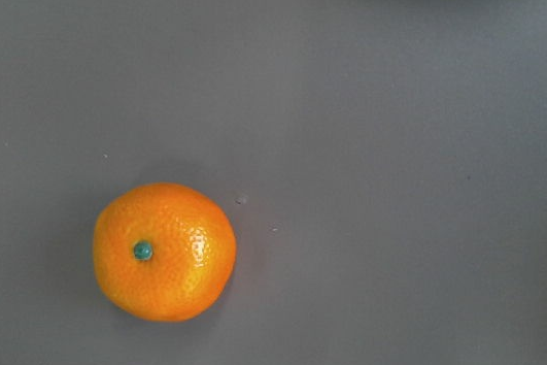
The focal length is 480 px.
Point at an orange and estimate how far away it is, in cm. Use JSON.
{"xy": [164, 244], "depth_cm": 22.6}
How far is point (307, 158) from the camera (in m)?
0.270
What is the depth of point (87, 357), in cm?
29.4
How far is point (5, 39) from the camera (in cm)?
30.5
